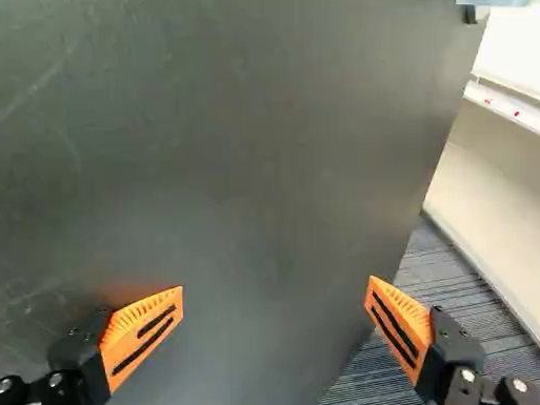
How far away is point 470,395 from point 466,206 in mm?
1331

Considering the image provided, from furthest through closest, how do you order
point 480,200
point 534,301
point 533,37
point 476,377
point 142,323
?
point 480,200, point 534,301, point 533,37, point 142,323, point 476,377

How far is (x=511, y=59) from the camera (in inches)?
30.15

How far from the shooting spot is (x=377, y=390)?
2.576ft

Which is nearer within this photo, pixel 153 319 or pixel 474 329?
pixel 153 319

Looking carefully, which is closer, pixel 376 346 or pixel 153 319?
pixel 153 319

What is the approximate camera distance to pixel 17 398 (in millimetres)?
84

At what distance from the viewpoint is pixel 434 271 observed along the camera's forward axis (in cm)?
111.2

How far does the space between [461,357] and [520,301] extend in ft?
4.03

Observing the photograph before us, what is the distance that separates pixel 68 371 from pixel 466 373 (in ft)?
0.54

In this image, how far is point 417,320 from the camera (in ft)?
0.42

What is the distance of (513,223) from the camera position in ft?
3.07

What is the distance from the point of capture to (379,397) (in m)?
0.77

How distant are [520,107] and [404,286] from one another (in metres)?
0.73

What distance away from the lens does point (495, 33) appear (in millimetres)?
804

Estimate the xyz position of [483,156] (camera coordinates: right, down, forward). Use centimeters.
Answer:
(88.0, -18.9, 106.2)

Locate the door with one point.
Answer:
[183, 133]

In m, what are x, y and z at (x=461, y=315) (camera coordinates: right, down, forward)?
(0.753, 0.443, 0.949)
